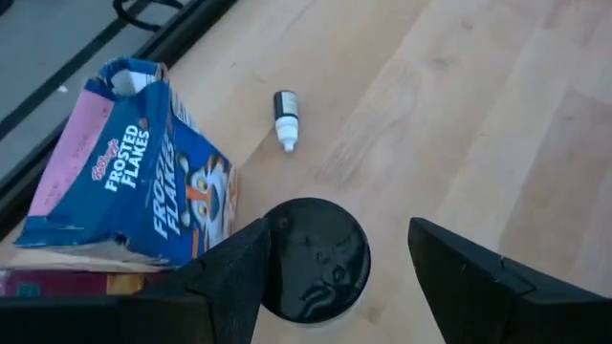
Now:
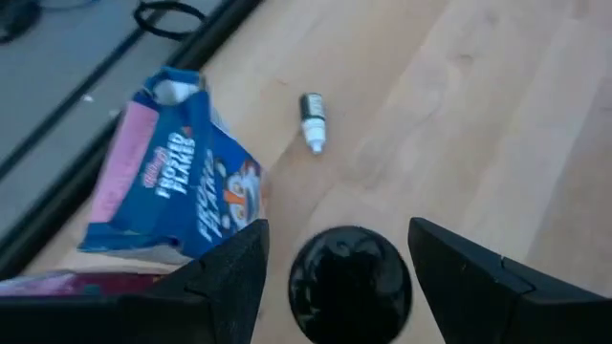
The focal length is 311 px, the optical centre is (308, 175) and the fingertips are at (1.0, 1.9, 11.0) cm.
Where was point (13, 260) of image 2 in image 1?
out of view
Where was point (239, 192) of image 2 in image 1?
[203, 189]
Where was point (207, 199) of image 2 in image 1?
[164, 194]
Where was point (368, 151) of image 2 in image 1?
[341, 151]
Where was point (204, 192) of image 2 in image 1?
[161, 187]
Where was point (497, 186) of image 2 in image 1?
[466, 189]
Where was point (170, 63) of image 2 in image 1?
[140, 54]
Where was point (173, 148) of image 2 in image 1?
[126, 140]
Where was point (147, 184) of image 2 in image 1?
[95, 177]
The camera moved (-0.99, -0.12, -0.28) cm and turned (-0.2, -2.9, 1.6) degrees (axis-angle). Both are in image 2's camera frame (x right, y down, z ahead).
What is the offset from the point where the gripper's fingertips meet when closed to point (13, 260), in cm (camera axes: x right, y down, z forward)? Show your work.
Same point in image 1: out of view, so can't triangulate
Estimated depth: about 22.5 cm
Right of the camera: about -21.6 cm
Down from the camera: about 6.2 cm
From the fingertips = (right, down, depth) - fingertips = (-21.6, 6.2, 22.5) - (1.0, 1.9, 11.0) = (-22.6, 4.3, 11.5) cm
Between the fingers? no
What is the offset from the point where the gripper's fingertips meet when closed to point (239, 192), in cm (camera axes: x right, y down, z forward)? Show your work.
Same point in image 1: (203, 189)
Lens distortion: small
With the camera's turn undone = (203, 189) rotated by (0.2, 2.9, -1.6) degrees = (221, 190)
Disparity in x = 221 - 239 = -18 px
Pixels from centre = 221 - 308 = -87 px
Depth = (focal length * move right - pixels from centre * move ahead) / disparity = (311 * (-0.99) - (-87) * (-0.28)) / (-18) = (-307.89 - 24.36) / (-18) = -332.25 / (-18) = 18.5 cm
Right of the camera = (x - centre x) * depth / focal length = (239 - 308) * 18.5 / 311 = -4.1 cm
Down from the camera = (y - centre y) * depth / focal length = (192 - 175) * 18.5 / 311 = 1.0 cm
From the fingertips = (right, down, depth) - fingertips = (-4.1, 1.0, 18.5) - (1.0, 1.9, 11.0) = (-5.1, -0.9, 7.5) cm
Between the fingers? no
